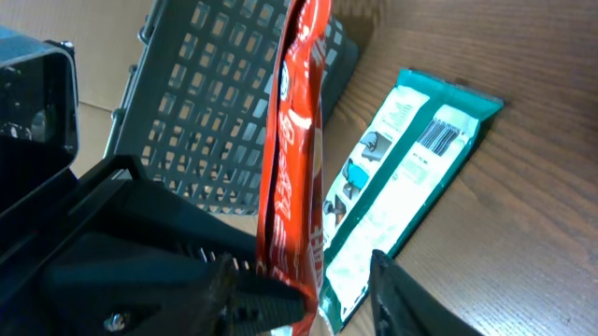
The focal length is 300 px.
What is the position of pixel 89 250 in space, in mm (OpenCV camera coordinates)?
(-67, 27, 97)

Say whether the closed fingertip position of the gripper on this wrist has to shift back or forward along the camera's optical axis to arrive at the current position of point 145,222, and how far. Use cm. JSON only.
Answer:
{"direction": "forward", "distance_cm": 2.1}

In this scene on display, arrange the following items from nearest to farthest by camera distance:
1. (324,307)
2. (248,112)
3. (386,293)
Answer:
1. (386,293)
2. (324,307)
3. (248,112)

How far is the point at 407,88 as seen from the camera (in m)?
0.354

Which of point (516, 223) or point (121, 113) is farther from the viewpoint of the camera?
point (121, 113)

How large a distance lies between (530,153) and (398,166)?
0.115 metres

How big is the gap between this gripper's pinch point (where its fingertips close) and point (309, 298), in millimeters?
18

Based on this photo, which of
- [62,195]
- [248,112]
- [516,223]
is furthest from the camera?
[248,112]

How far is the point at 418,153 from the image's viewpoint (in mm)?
311

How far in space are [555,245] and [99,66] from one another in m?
0.818

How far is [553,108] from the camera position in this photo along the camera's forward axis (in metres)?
0.239

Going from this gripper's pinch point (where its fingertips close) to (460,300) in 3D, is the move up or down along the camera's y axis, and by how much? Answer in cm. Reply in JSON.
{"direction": "down", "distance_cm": 8.0}

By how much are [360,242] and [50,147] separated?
0.302 m

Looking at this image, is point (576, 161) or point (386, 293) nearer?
point (386, 293)

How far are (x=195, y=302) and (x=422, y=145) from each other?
11.46 inches

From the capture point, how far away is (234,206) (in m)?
0.480

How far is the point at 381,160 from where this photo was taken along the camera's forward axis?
1.144 feet

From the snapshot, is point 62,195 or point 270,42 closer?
point 62,195

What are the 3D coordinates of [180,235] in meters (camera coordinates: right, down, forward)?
(-0.044, 0.027, 0.116)

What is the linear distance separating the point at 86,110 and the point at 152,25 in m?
0.518

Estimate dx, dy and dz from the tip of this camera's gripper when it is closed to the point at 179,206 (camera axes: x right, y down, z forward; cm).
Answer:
(-4.7, -1.8, 2.8)

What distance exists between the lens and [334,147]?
456 mm

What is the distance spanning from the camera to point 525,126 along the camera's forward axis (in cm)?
25.2

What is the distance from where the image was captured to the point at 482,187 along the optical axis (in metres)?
0.267

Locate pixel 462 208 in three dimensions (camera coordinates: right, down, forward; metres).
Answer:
(0.153, 0.039, 0.277)

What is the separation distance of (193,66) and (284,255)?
1.031 ft

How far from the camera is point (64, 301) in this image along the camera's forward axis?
91 mm
